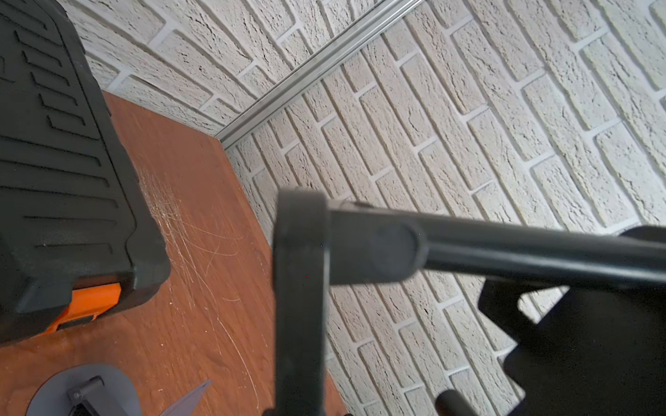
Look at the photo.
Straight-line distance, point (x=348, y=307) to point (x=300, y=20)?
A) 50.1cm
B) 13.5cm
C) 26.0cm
A)
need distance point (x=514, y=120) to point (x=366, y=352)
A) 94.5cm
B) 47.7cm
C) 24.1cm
B)
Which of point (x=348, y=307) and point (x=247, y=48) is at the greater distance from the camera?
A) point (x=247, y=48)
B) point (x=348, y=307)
B)
